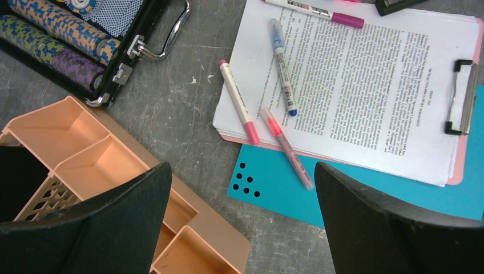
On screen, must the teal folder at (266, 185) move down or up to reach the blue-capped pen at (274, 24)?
up
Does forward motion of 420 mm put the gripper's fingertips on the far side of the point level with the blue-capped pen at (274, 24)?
yes
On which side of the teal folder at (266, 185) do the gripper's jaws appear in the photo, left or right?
left
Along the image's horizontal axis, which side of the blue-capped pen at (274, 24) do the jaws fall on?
left
